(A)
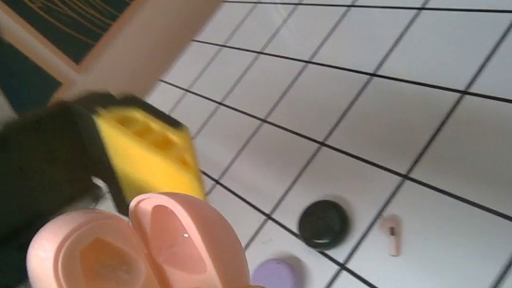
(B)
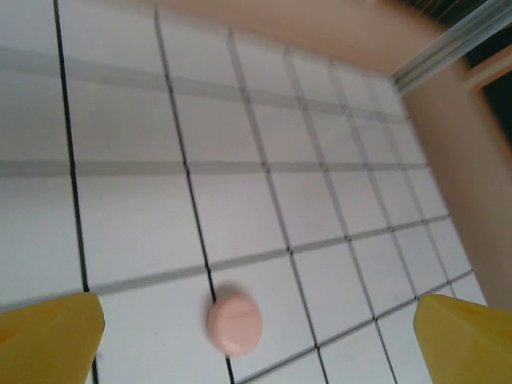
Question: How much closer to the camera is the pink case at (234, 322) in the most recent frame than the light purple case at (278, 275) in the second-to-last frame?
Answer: 67 millimeters

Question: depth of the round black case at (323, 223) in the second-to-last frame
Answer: 340 millimeters

